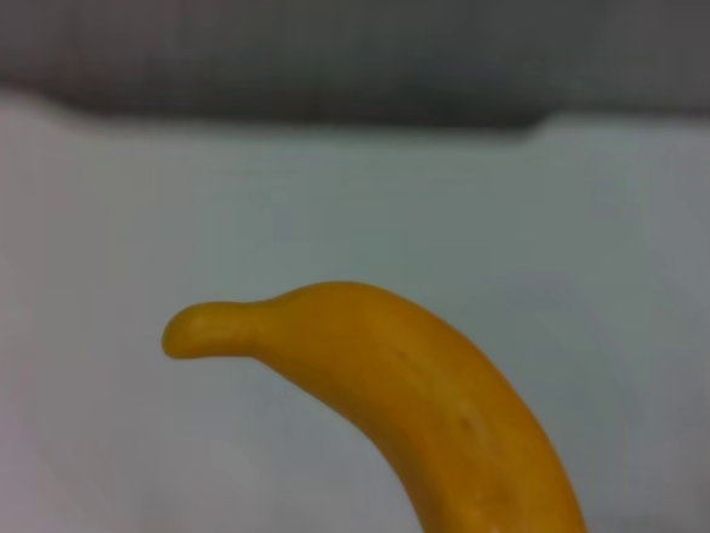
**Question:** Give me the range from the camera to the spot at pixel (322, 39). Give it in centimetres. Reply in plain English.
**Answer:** The camera is 50.1cm from the spot at pixel (322, 39).

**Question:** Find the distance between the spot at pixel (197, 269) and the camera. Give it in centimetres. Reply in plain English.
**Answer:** It's about 39.7cm away.

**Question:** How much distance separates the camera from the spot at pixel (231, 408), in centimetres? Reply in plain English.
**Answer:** About 34.6cm.

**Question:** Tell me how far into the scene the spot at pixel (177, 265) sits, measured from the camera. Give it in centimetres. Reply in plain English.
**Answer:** About 39.5cm from the camera.

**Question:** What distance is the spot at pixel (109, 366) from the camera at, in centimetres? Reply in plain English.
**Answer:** Estimated at 34.6cm.

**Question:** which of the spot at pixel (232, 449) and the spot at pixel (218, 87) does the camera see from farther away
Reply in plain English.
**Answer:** The spot at pixel (218, 87) is deeper.

